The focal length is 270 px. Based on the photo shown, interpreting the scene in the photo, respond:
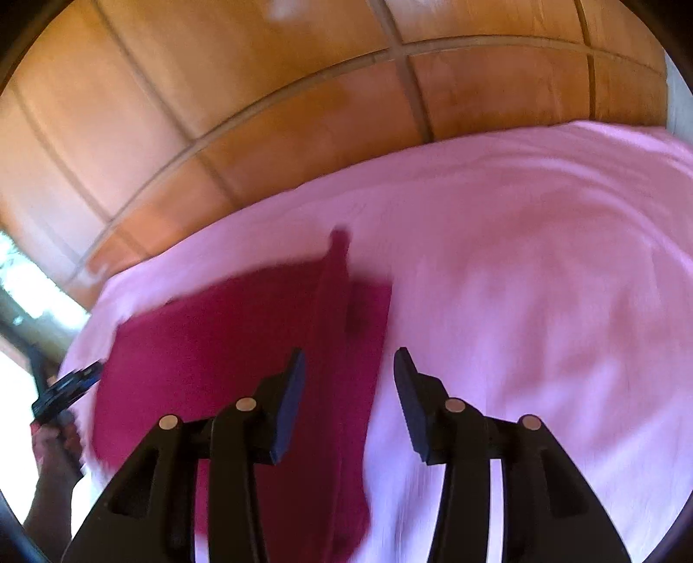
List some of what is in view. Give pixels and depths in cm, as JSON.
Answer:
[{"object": "garment", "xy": [225, 347], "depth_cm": 22.0}, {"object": "pink cover", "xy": [542, 269], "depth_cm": 15.8}]

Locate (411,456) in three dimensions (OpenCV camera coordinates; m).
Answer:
(0.038, 0.094, 0.126)

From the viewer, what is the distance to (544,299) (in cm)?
14.5

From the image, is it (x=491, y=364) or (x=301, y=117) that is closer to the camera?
(x=491, y=364)

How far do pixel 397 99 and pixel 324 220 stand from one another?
245 millimetres

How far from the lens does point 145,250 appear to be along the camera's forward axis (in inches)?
23.69

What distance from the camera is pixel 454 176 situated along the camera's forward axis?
10.87 inches

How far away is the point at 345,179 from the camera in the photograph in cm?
37.3

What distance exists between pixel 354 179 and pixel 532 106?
367mm

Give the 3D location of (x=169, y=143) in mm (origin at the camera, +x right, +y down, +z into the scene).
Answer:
(-338, -282, 379)

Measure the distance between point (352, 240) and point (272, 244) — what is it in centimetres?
12.7

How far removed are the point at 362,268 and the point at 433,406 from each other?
0.543 ft

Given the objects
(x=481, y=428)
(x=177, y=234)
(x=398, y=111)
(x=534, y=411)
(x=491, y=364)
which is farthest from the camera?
(x=177, y=234)

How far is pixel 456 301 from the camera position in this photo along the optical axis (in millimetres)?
175

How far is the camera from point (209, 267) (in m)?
0.39

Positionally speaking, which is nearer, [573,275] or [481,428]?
[481,428]

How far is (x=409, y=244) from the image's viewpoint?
22.8cm

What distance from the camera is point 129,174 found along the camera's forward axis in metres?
0.41
